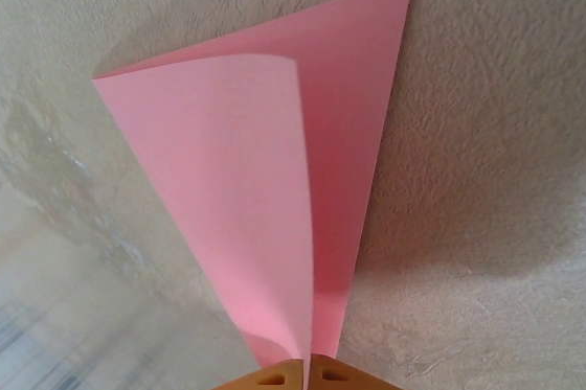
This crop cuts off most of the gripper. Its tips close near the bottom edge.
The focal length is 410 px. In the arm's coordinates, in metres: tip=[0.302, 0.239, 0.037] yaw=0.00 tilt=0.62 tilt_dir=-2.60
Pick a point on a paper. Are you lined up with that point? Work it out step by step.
Paper: pixel (250, 125)
Where the gripper would land if it went straight down: (356, 298)
Error right in the picture: about -0.027 m
Error up in the picture: about 0.045 m
Picture right, in the arm's axes = (cos(yaw), sin(yaw)) = (cos(0.00), sin(0.00)) = (1.000, 0.000)
Picture up, in the arm's axes = (-sin(yaw), cos(yaw)) = (0.000, 1.000)
Move = error right * picture right + error up * picture up = -0.027 * (1.000, 0.000) + 0.045 * (0.000, 1.000) = (-0.027, 0.045) m
Goal = tip + move = (0.302, 0.239) + (-0.027, 0.045) = (0.275, 0.284) m
Length of the move = sqrt((-0.027)^2 + 0.045^2) = 0.052 m
Lined up (within 0.02 m)? 0.052 >= 0.02, so no
